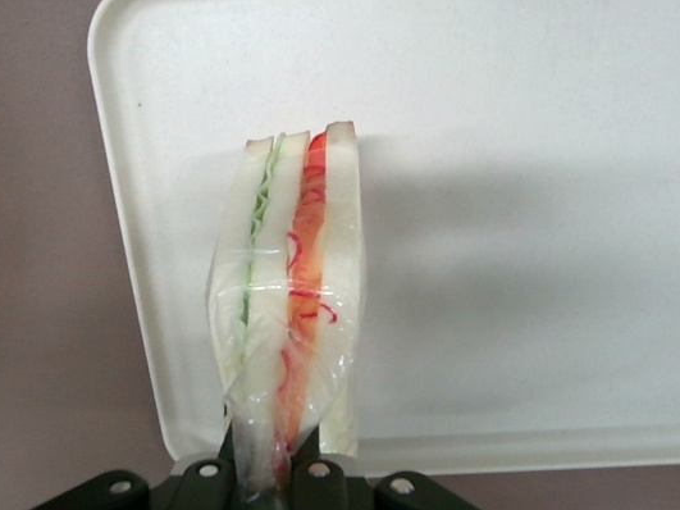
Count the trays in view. There is one tray.
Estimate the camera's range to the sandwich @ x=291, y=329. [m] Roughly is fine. Along the camera's viewing axis, the sandwich @ x=291, y=329 is 0.14 m out.
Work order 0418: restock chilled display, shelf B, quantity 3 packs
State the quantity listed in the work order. 3 packs
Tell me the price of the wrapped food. Can't tell from the photo.
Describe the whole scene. A sandwich in clear plastic wrap, with green and orange-red fillings, is at the black gripper's fingers. Behind it is a white tray with rounded corners and a raised rim, on a brownish surface.
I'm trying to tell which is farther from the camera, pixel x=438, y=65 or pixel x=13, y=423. Of pixel x=438, y=65 and pixel x=13, y=423, the camera is farther from pixel x=13, y=423.
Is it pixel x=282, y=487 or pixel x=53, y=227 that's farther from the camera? Between pixel x=282, y=487 and pixel x=53, y=227, the one lying at greater depth is pixel x=53, y=227.
